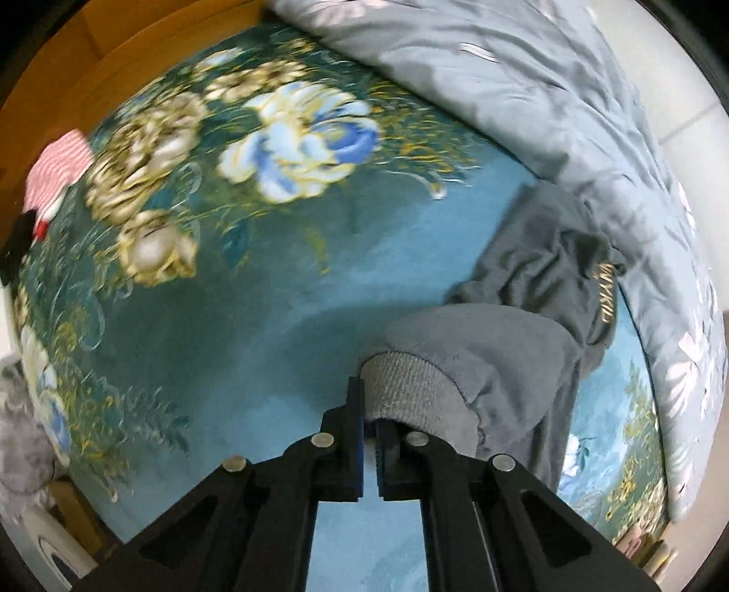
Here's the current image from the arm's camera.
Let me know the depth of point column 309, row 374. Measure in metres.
Close to 0.243 metres.
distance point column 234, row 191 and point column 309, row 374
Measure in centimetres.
About 20.5 centimetres.
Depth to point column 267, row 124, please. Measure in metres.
It's 0.269 metres away.
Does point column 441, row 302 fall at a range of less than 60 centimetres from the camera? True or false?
true
